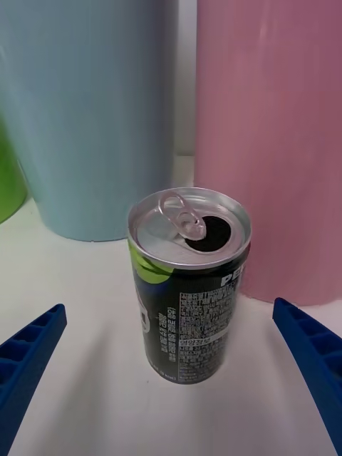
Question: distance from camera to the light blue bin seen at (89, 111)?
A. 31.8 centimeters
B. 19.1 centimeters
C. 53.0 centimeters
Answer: B. 19.1 centimeters

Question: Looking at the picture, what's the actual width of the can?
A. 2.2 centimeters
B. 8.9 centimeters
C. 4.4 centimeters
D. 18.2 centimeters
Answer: C. 4.4 centimeters

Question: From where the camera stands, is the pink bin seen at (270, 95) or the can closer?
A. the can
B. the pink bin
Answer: A. the can

